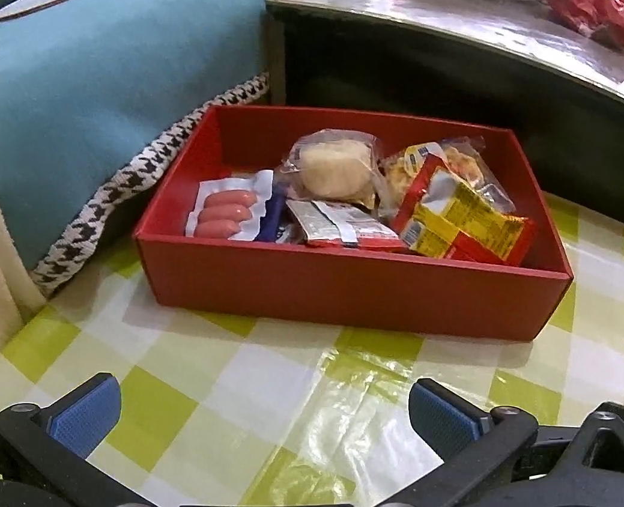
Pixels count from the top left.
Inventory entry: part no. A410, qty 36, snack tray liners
Is the surface at (212, 73) less than 20 centimetres out from the lens? (yes/no) No.
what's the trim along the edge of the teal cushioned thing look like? It's a band with a black and white woven-looking pattern.
In this photo, does the red box at (346, 286) lie less than 10 centimetres from the point the shot was taken from? (yes/no) No.
If you measured straight from the yellow-red packet at (460, 221) to the teal sofa at (125, 47) with a ruler, what would you get? 28.8 centimetres.
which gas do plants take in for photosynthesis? Carbon dioxide
Distance from camera: which is greater, the teal sofa at (125, 47) or the surface at (496, 123)? The surface at (496, 123).
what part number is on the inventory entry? The part number is A410.
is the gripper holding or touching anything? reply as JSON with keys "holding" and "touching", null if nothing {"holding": null, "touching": null}
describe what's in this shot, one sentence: An open red box of packaged items sits on a green and white checked cover beside a teal cushioned surface, with the open gripper in front.
